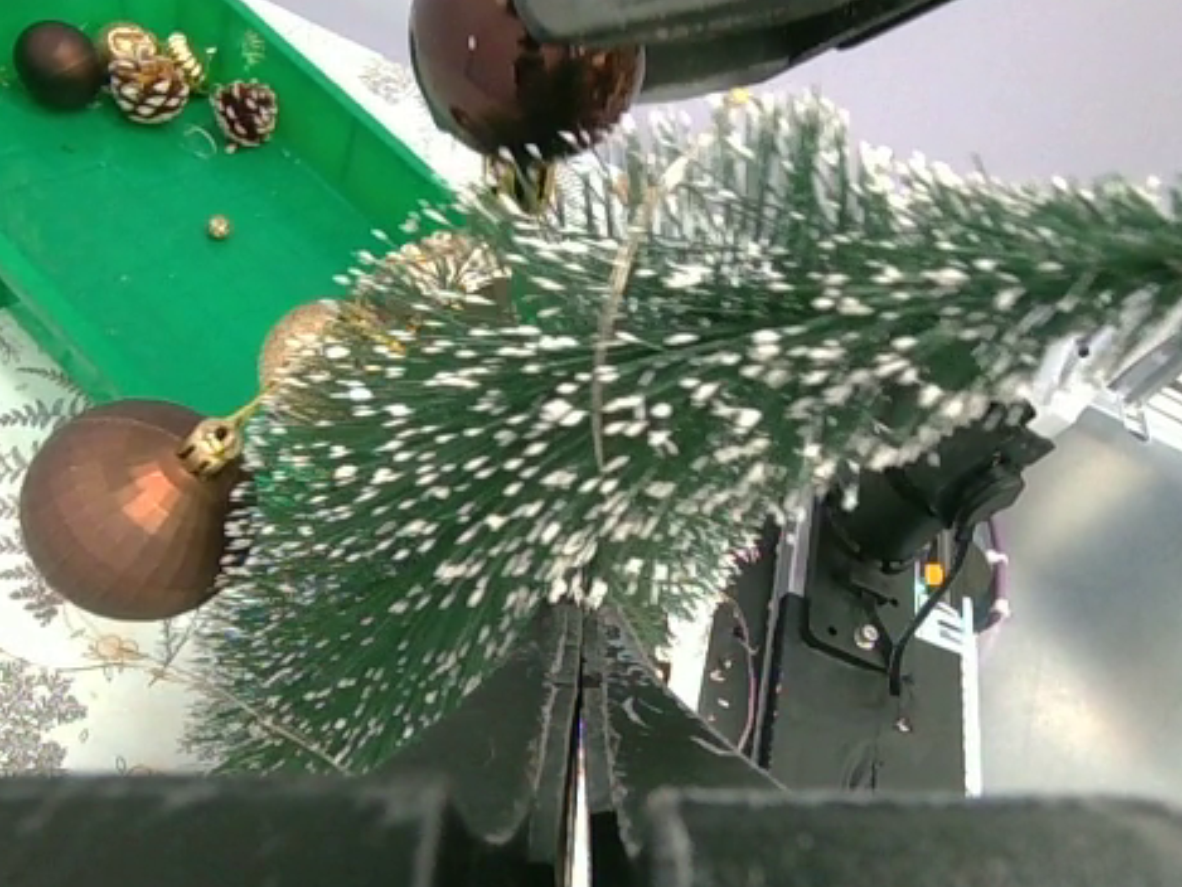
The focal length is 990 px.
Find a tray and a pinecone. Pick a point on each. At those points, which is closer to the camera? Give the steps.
Tray: pixel (74, 210), depth ≈ 55.2 cm
Pinecone: pixel (248, 107), depth ≈ 61.4 cm
Comparison: 55.2 < 61.4
Closer to the camera: tray
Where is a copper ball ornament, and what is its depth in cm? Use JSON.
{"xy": [527, 97], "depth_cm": 14.5}
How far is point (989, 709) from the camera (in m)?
0.58
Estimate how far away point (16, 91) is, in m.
0.59
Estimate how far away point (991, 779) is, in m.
0.56
